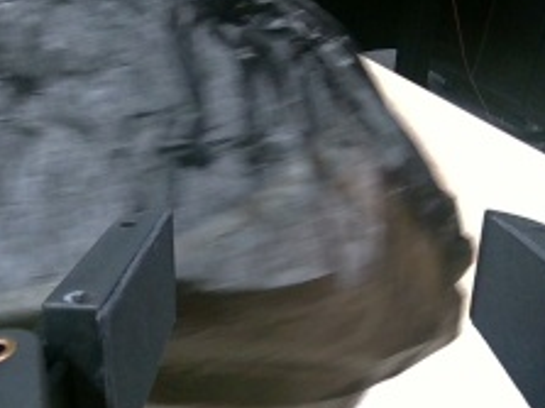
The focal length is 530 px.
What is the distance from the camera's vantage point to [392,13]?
1.656m

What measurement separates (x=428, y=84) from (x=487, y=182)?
139.3 cm

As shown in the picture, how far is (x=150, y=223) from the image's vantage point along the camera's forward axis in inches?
3.54

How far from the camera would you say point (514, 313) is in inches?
3.36

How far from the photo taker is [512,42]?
61.60 inches

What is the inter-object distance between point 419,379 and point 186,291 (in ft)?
0.801

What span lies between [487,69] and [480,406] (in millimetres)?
1561

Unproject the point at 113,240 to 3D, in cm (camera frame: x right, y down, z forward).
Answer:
(-2.5, 0.6, 8.4)

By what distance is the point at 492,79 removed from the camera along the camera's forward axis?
166.6 centimetres

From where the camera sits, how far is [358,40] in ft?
5.429

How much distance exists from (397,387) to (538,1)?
58.58 inches

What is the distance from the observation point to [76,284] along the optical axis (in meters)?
0.071

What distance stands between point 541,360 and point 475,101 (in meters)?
1.804

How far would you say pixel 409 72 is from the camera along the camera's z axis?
170.3 centimetres

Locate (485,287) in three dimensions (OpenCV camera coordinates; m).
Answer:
(0.038, 0.015, 0.095)

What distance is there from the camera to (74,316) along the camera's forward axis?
66 mm

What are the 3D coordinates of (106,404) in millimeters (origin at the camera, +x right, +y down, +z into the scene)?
(-21, 26, 68)

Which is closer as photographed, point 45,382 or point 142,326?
point 45,382

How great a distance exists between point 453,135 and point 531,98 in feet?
4.240
